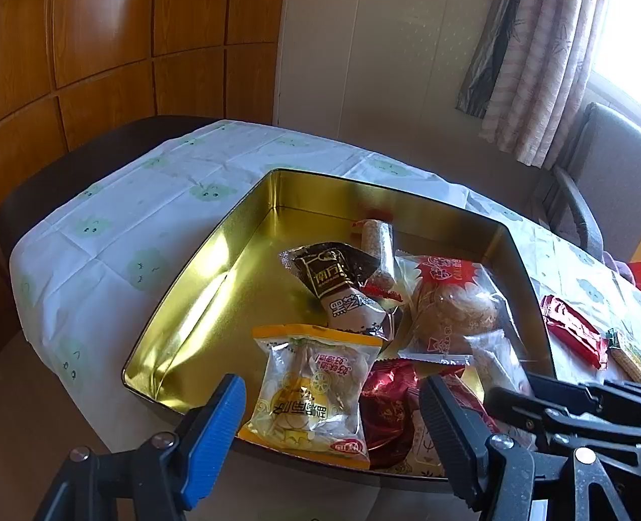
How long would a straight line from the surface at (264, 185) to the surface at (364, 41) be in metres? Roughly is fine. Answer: 1.32 m
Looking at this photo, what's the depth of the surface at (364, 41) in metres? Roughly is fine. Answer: 1.19 m
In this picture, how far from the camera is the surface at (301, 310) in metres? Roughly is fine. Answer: 0.26 m
